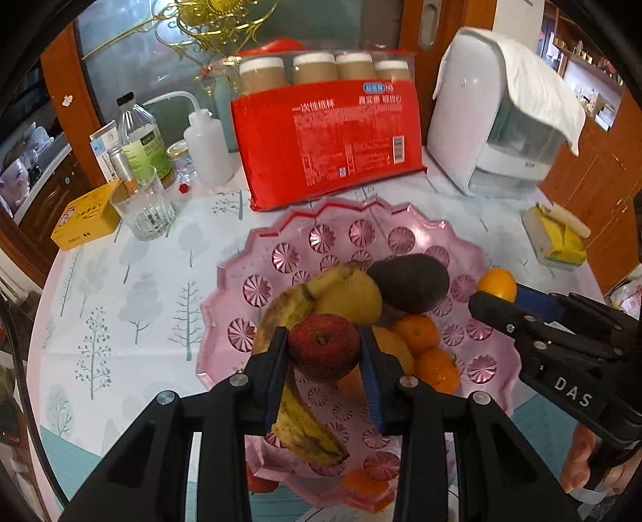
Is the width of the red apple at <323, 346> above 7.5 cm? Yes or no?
no
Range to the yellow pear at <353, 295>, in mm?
189 mm
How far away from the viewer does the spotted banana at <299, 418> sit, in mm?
139 mm
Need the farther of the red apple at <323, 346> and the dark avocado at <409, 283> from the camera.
the dark avocado
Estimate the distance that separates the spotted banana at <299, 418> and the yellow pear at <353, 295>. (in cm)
9.9 cm
